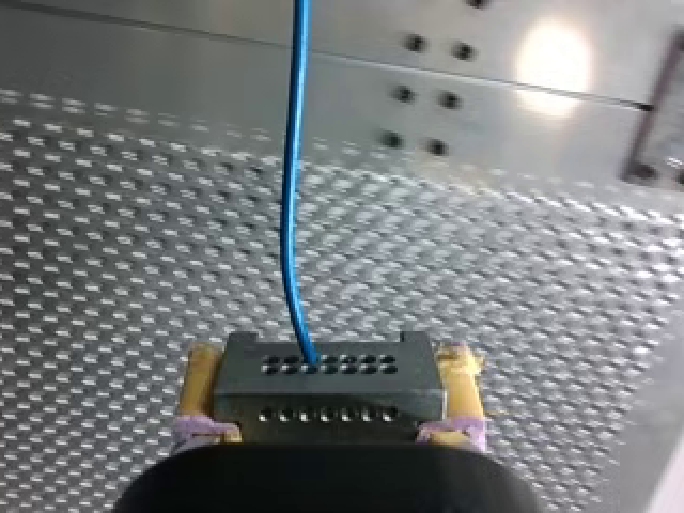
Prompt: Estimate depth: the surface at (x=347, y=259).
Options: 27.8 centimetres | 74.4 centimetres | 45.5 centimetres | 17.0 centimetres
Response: 45.5 centimetres

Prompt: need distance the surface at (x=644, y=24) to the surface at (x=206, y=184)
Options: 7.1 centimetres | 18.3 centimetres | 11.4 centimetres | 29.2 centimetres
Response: 29.2 centimetres

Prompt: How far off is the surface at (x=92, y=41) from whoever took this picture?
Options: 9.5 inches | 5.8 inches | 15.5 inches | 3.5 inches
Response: 15.5 inches

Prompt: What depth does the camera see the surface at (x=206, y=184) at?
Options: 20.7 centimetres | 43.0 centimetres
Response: 43.0 centimetres

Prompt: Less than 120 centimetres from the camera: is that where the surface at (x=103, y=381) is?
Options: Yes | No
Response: Yes

